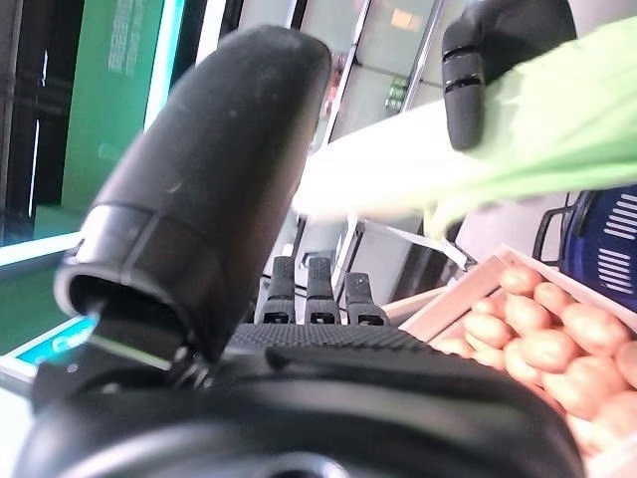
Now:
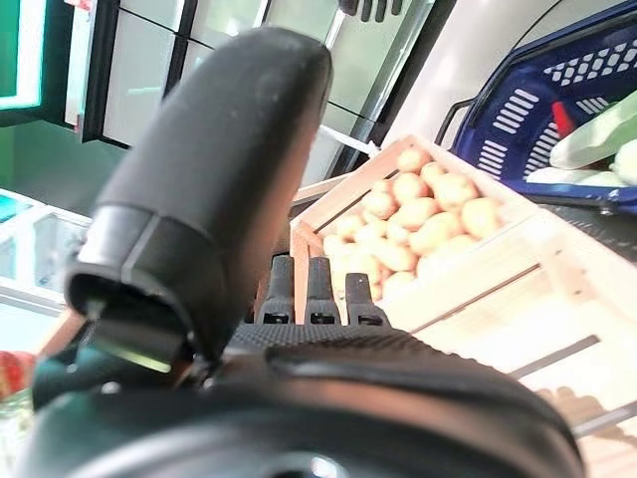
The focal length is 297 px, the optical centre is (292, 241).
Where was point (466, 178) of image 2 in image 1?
[604, 310]
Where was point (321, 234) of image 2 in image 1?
hidden
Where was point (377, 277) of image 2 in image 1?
hidden
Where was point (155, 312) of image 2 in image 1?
on the gripper
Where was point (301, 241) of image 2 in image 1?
hidden
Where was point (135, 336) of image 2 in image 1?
on the gripper
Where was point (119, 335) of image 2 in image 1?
on the gripper
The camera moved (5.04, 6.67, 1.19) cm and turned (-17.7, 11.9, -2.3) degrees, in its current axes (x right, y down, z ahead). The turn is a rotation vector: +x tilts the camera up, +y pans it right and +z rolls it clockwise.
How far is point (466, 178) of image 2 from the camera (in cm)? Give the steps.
Match in image 1: (604, 310)
Lens distortion: small
Corrected for the turn = (604, 310) rotated by (17.7, -11.9, 2.3) degrees = (490, 222)
Shift in y = 222 - 178 = 44 px
Pixels from centre = 222 - 241 = -19 px
Depth = (focal length * move down - pixels from centre * move ahead) / shift = (297 * 6.67 - (-19) * 1.19) / 44 = (1980.99 - (-22.61)) / 44 = 2003.6 / 44 = 45.5 cm
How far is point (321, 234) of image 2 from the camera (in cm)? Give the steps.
Match in image 1: hidden, so can't triangulate
Depth by eye: about 77.2 cm
